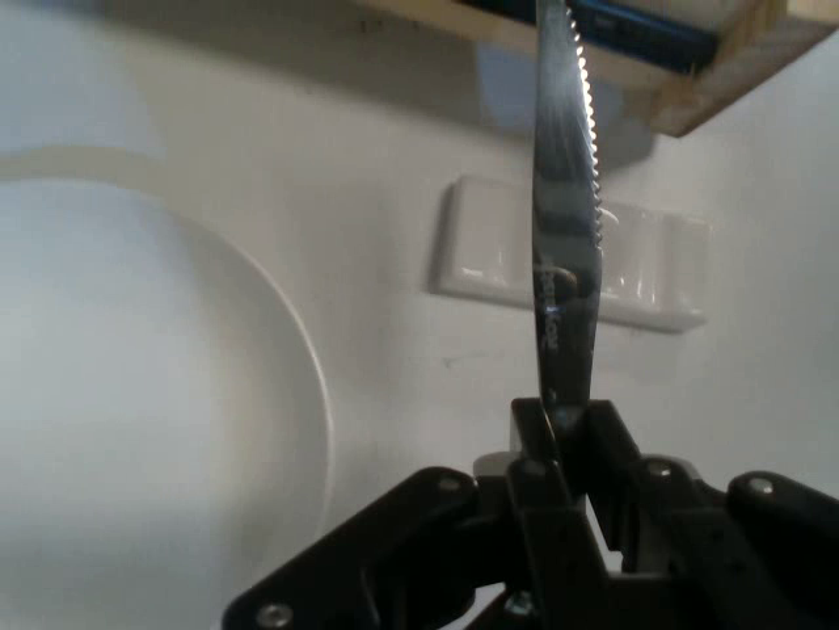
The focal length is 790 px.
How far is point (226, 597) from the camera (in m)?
0.285
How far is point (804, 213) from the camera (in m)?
0.331
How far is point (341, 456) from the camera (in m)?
0.301
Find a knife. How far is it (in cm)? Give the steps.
Position in the image: (566, 202)
Edges: (532, 218), (599, 218)
Size in the image = 599 - 532 = 67 px
Actual size ~ 1.5 cm
Depth = focal length * actual size / size in the image = 790 * 1.5 / 67 = 17.7 cm
